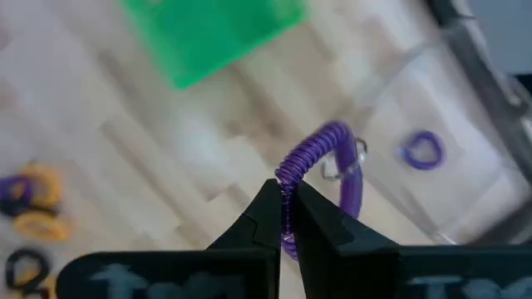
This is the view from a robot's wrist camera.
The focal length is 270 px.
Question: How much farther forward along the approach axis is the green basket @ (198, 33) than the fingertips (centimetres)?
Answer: Approximately 24.3 cm.

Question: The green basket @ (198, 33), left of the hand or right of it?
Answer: Left, as far as I can tell.

